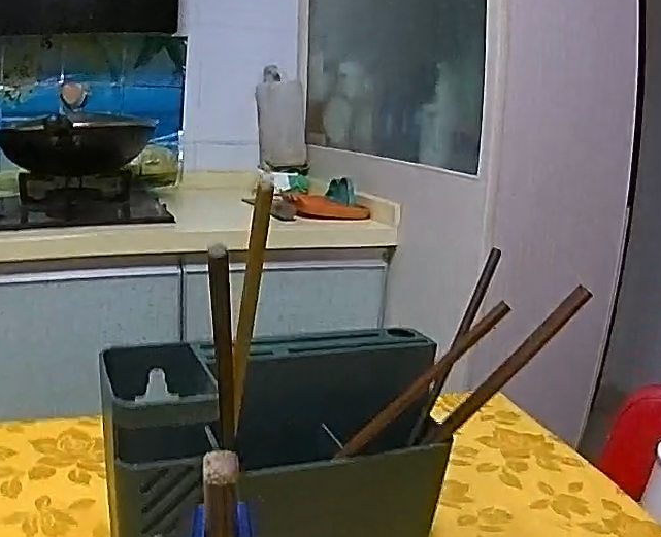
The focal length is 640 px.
1. Between the spot at (336, 157) and the spot at (629, 474), which is at greater depth?
spot at (336, 157)
2. i need the depth for the spot at (448, 334)
(in cm) Just the number.
101.2
3. How far is the spot at (464, 59) from where the picture was taken in cm? Just the number.
95.4
4. distance camera the spot at (258, 350)
(in cm) Just the number.
36.6
5. How far do you reckon the spot at (464, 59) is from the spot at (157, 262) in cm? Just the number.
59.4
6. From the camera, how far is the spot at (157, 262) in cm? Just the number.
101.2
7. What is the distance between the camera and the spot at (203, 279) in cm? Just the number.
104.9
8. Give the 3D distance separating the spot at (258, 350) and the spot at (629, 474). (in cm) Just the number.
72.7
